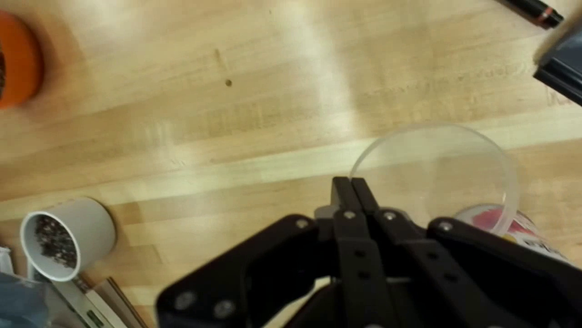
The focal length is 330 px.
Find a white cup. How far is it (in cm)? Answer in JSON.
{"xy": [82, 214], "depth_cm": 36.3}
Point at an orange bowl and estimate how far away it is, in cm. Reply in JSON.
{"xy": [21, 56], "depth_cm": 33.1}
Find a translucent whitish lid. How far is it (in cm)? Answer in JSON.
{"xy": [435, 169], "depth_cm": 28.0}
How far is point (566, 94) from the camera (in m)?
0.24
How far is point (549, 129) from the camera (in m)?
0.25
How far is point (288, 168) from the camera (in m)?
0.32
